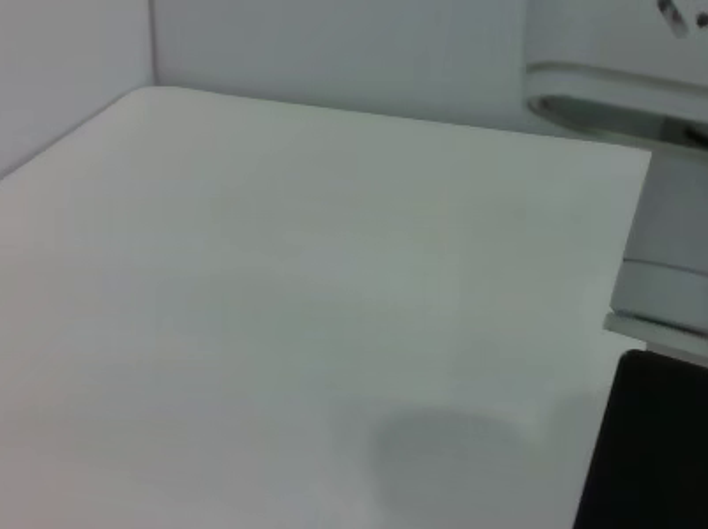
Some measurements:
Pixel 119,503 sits 39 cm from the camera.
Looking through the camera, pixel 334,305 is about 52 cm away.
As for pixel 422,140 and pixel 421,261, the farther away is pixel 422,140.
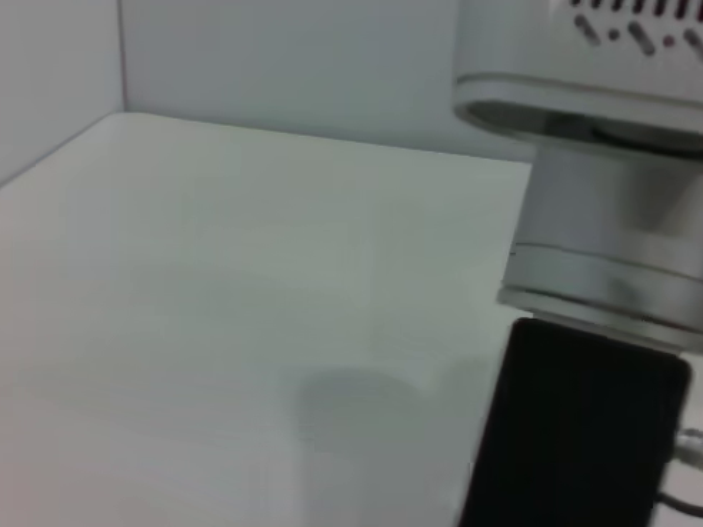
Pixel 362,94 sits 75 cm from the camera.
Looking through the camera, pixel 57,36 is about 66 cm away.
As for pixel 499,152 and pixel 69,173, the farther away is pixel 499,152.
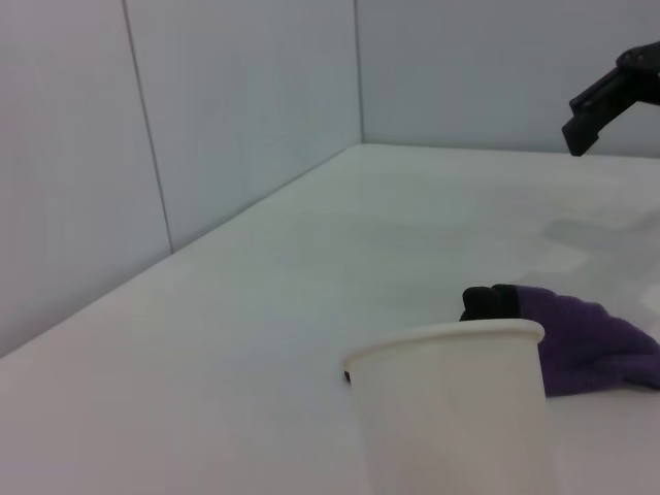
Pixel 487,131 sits 79 cm from the camera.
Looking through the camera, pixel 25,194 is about 43 cm away.
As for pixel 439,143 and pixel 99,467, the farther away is pixel 439,143.
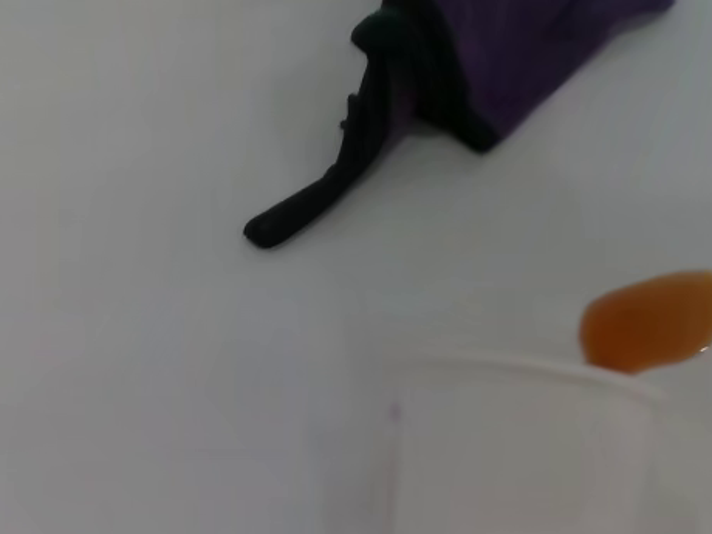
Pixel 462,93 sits 33 cm from the camera.
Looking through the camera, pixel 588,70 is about 34 cm away.
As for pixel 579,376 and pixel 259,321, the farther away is pixel 259,321.
